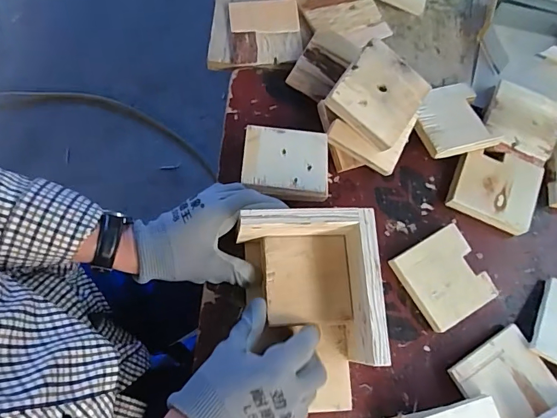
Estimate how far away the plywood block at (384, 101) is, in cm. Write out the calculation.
Opposite edges: (403, 60), (351, 127)
Actual size ~ 9.3 cm
Apparent size = sqrt((403 - 351)**2 + (127 - 60)**2) = 85 px
Focal length ~ 430 px
Depth = focal length * actual size / apparent size = 430 * 9.3 / 85 = 47.0 cm
